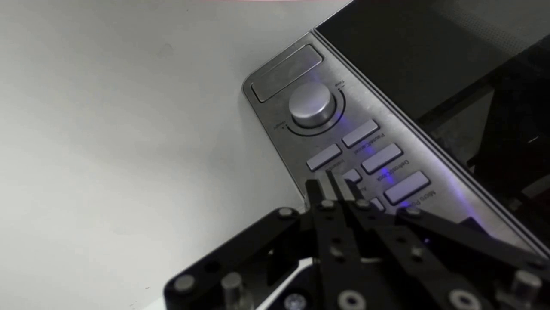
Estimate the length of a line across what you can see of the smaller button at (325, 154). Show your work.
Actual span ≈ 2.2 cm
Endpoints: (308, 166), (338, 147)
Apparent span = √((338 − 308)² + (166 − 147)²) = 36 px
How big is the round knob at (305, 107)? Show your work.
Actual span ≈ 2.9 cm
Endpoints: (292, 114), (331, 95)
Apparent span = √((331 − 292)² + (114 − 95)²) = 43 px
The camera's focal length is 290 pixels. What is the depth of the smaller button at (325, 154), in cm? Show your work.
Distance = focal length × actual span / apparent span = 290 × 2.2 / 36 = 17.7 cm
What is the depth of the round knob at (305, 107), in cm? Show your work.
Distance = focal length × actual span / apparent span = 290 × 2.9 / 43 = 19.6 cm
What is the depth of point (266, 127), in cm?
22.2
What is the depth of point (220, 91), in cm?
27.1
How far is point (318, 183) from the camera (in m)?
0.151
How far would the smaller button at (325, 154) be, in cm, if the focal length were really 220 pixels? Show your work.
Distance = focal length × actual span / apparent span = 220 × 2.2 / 36 = 13.4 cm
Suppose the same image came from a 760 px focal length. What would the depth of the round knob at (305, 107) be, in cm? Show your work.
Distance = focal length × actual span / apparent span = 760 × 2.9 / 43 = 51.3 cm
